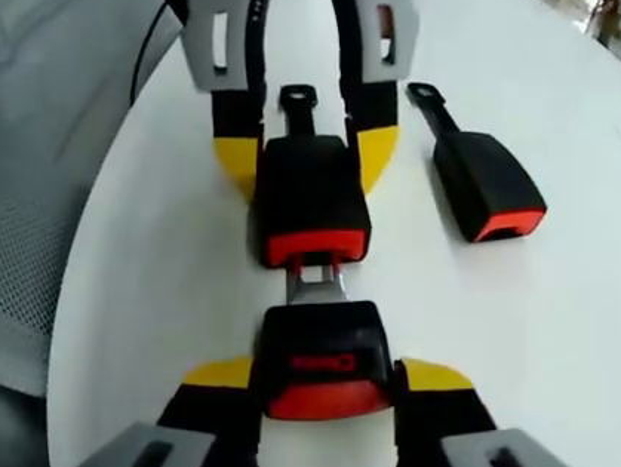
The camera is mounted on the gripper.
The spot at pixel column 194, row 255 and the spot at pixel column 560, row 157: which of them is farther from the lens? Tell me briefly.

Farther: the spot at pixel column 560, row 157

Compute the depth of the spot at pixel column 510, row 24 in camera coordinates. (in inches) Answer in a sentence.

It's about 16.6 inches away.

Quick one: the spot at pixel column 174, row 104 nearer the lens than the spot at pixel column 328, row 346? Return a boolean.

false

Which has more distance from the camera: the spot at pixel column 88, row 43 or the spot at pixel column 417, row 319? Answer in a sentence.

It would be the spot at pixel column 88, row 43.

